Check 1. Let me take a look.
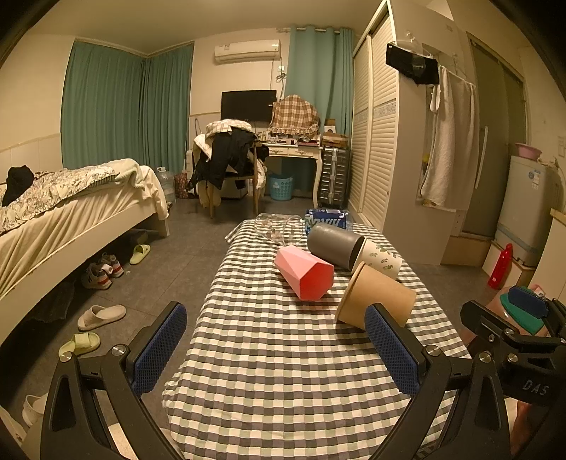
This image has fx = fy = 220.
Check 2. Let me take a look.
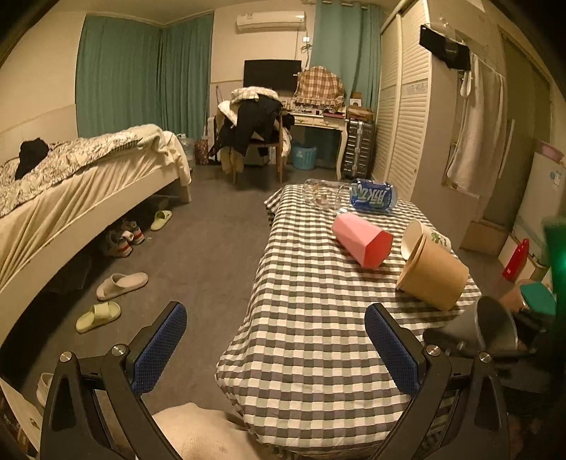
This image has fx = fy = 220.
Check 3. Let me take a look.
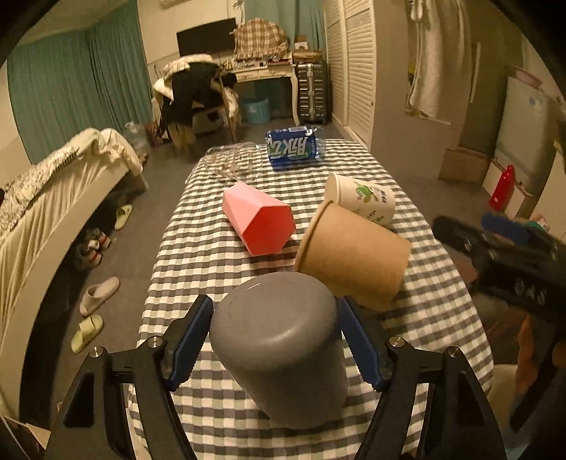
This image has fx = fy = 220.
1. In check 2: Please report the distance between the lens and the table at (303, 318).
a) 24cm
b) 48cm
a) 24cm
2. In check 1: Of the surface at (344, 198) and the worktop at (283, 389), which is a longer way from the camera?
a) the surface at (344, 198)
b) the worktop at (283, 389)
a) the surface at (344, 198)
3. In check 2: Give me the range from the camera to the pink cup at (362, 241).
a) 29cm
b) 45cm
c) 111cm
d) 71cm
a) 29cm
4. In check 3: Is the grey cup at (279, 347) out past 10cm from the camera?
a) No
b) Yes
a) No
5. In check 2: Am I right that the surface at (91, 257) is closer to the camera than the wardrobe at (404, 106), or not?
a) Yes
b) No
a) Yes
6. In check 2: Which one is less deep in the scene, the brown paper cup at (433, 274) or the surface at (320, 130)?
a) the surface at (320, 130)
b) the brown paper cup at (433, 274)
b) the brown paper cup at (433, 274)
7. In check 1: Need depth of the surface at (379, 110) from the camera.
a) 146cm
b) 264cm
a) 146cm
